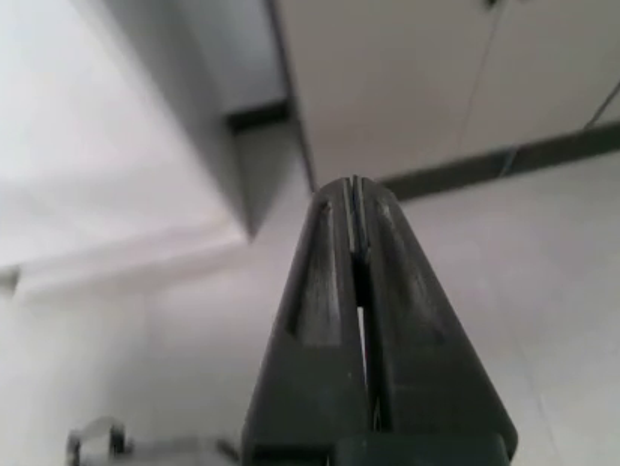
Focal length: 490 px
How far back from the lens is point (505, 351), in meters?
1.044 meters.
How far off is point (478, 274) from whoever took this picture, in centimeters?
109.1 centimeters.
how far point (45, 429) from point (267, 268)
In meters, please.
0.579 meters.
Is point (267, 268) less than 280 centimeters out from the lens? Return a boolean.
True
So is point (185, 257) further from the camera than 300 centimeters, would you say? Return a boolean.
False
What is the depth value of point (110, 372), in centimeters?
107.1 centimeters.
